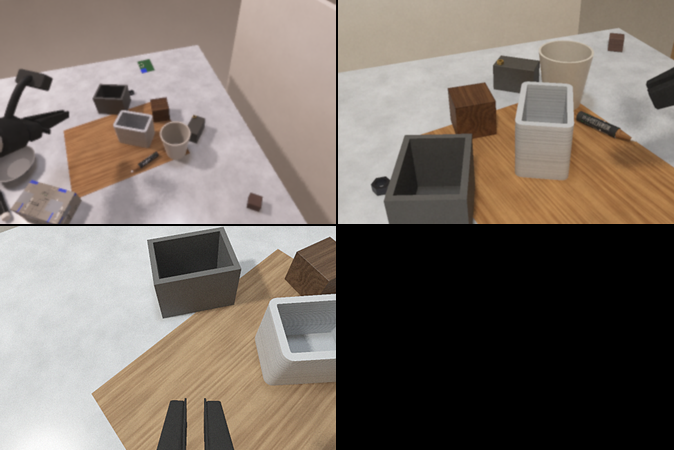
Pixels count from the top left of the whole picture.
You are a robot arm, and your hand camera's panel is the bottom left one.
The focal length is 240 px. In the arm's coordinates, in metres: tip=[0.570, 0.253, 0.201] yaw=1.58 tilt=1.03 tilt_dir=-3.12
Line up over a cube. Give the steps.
Cube: at (322, 268)
Where the gripper would land, going straight down: (198, 442)
Error right in the picture ~ 0.143 m
Error up in the picture ~ 0.171 m
Picture right, in the arm's axes = (cos(yaw), sin(yaw)) = (cos(1.58), sin(1.58)) = (-0.009, 1.000)
Picture up, in the arm's axes = (-sin(yaw), cos(yaw)) = (-1.000, -0.009)
Move = error right * picture right + error up * picture up = 0.143 * (-0.009, 1.000) + 0.171 * (-1.000, -0.009) = (-0.172, 0.141) m
New position = tip + move = (0.570, 0.253) + (-0.172, 0.141) = (0.398, 0.394) m
Distance to move = sqrt((-0.172)**2 + 0.141**2) = 0.222 m
Lined up already (within 0.02 m)? 0.222 >= 0.02, so no
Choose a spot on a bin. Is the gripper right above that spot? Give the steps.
Bin: at (318, 334)
Where the gripper would land, going straight down: (198, 442)
Error right in the picture ~ 0.142 m
Error up in the picture ~ 0.113 m
Picture right, in the arm's axes = (cos(yaw), sin(yaw)) = (cos(1.58), sin(1.58)) = (-0.009, 1.000)
Picture up, in the arm's axes = (-sin(yaw), cos(yaw)) = (-1.000, -0.009)
Move = error right * picture right + error up * picture up = 0.142 * (-0.009, 1.000) + 0.113 * (-1.000, -0.009) = (-0.114, 0.141) m
New position = tip + move = (0.570, 0.253) + (-0.114, 0.141) = (0.456, 0.394) m
Distance to move = sqrt((-0.114)**2 + 0.141**2) = 0.181 m
Lined up (within 0.02 m)? 0.181 >= 0.02, so no
